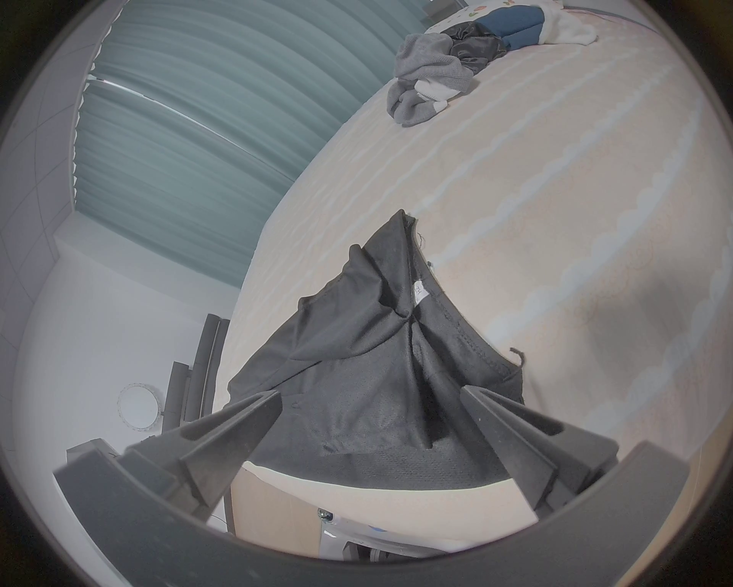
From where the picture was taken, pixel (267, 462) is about 22.2 centimeters away.
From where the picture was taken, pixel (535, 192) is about 11.6 centimeters away.
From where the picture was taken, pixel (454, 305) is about 14.1 centimeters away.
